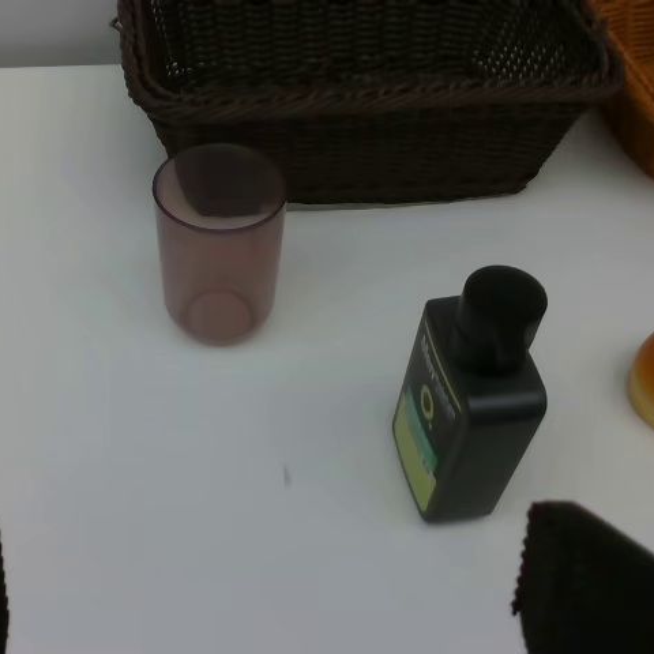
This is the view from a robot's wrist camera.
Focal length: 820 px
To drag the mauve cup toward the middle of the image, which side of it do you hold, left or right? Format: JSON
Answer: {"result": "right"}
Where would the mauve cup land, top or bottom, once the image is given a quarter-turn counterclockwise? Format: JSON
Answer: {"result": "bottom"}
